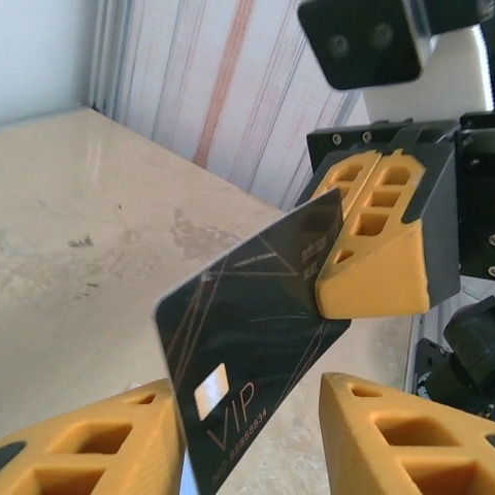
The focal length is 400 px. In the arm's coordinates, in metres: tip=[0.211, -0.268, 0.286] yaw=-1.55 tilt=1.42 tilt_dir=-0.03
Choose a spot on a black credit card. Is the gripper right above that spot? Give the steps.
Black credit card: pixel (251, 330)
Spot straight below the gripper: (242, 405)
Offset right in the picture ≈ -0.003 m
Offset up in the picture ≈ 0.013 m
Picture right, in the arm's axes = (cos(yaw), sin(yaw)) = (cos(-1.55), sin(-1.55)) = (0.021, -1.000)
Picture up, in the arm's axes = (-sin(yaw), cos(yaw)) = (1.000, 0.021)
Move = offset right × picture right + offset up × picture up = -0.003 × (0.021, -1.000) + 0.013 × (1.000, 0.021) = (0.013, 0.003) m
Target = tip + move = (0.211, -0.268) + (0.013, 0.003) = (0.224, -0.265) m
Distance to move = √(0.013² + 0.003²) = 0.013 m
Lined up (within 0.02 m)? 0.013 < 0.02, so yes
